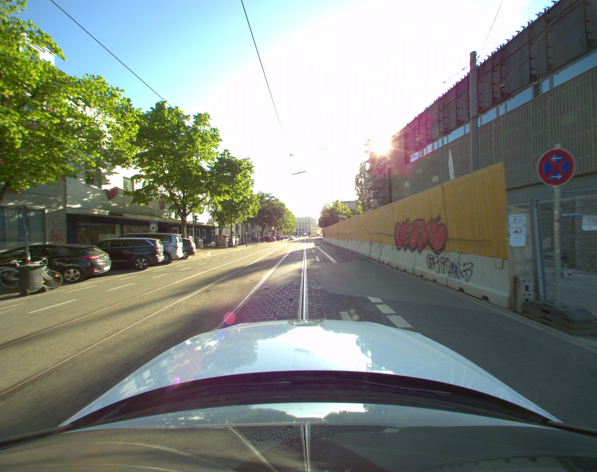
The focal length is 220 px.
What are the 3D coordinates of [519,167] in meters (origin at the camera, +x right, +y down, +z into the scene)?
(20.03, -6.09, 20.61)

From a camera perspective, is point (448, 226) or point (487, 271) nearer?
point (487, 271)

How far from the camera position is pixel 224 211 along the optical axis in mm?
28060

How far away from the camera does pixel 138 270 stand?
11.7 m

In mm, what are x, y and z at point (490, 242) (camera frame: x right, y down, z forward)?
(4275, 174, 5100)

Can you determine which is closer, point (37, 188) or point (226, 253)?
point (37, 188)

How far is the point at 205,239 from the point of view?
33.6 metres

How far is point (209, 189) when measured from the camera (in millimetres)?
17705

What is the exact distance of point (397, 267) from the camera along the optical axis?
10.0 metres

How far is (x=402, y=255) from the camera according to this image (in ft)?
31.9

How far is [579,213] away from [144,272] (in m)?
18.2

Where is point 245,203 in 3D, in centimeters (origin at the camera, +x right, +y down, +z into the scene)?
(-757, -406, 2979)

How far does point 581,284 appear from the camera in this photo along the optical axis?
5.77m

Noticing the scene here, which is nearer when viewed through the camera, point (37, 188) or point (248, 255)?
point (37, 188)

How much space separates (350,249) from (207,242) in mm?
22782

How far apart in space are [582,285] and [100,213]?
22.6 meters

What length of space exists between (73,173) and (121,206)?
12.6 metres

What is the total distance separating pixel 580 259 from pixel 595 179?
49.5 feet

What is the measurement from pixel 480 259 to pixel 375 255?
7.84 m

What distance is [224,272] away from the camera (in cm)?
980

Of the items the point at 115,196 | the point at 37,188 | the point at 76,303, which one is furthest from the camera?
the point at 115,196

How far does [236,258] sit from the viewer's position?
15.9 m

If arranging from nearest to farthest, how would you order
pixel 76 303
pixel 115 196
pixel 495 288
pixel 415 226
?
pixel 495 288, pixel 76 303, pixel 415 226, pixel 115 196
